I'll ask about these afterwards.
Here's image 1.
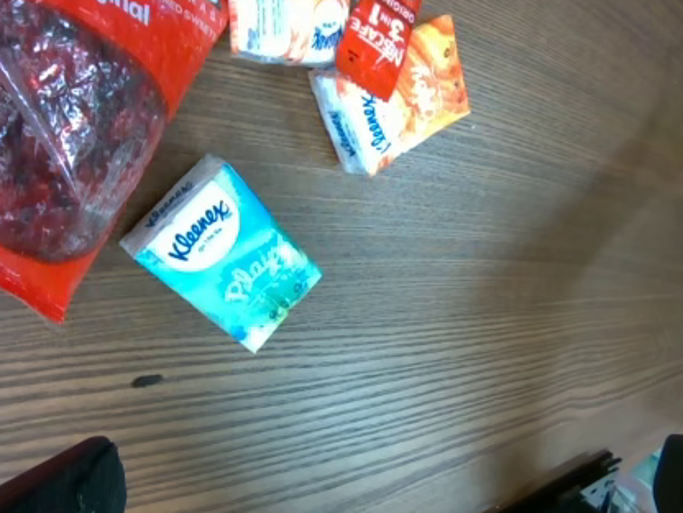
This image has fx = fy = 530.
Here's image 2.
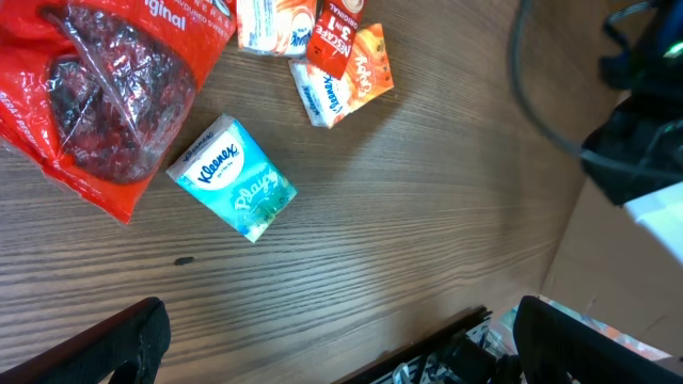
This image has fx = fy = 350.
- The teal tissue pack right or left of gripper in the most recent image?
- left
